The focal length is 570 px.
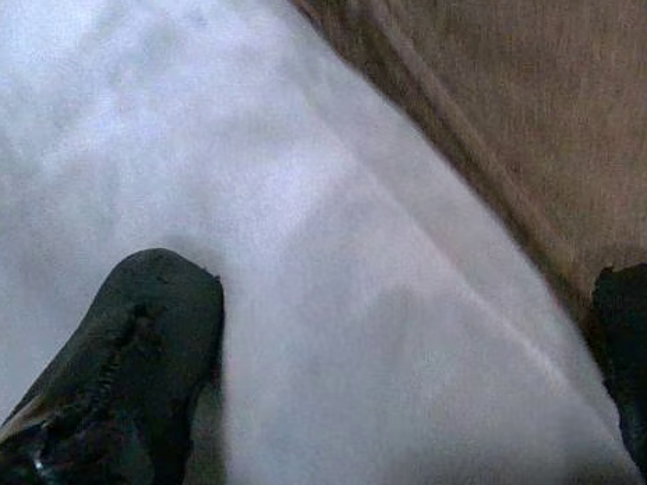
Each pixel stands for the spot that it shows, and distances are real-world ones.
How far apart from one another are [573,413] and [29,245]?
0.122 metres

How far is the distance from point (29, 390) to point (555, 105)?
98 mm

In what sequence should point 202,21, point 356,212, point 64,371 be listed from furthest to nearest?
point 202,21 > point 356,212 > point 64,371

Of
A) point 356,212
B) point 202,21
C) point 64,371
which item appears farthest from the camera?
point 202,21

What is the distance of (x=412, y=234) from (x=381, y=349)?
0.020 metres

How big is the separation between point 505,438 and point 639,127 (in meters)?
0.062

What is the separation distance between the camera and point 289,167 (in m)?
0.103

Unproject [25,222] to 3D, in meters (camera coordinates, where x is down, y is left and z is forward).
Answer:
(-0.005, 0.069, 0.137)

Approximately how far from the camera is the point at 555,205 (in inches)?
4.37

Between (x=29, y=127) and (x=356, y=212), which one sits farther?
(x=29, y=127)

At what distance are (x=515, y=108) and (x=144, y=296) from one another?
7.9 cm

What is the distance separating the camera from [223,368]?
93 mm

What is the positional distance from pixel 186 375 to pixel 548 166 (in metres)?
0.078

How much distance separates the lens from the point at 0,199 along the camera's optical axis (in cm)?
14.4

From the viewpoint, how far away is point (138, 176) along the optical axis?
0.384 ft

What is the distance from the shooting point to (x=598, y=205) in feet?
0.346

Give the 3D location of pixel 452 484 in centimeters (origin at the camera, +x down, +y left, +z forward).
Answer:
(3.3, -1.7, 7.5)

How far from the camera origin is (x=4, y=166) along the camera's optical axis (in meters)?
0.143

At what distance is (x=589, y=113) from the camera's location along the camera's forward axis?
0.103 meters

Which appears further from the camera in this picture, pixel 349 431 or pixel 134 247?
pixel 134 247

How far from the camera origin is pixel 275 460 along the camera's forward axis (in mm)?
85

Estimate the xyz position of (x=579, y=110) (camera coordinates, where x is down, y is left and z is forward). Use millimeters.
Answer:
(-25, -49, 104)

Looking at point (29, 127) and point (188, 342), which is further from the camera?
point (29, 127)
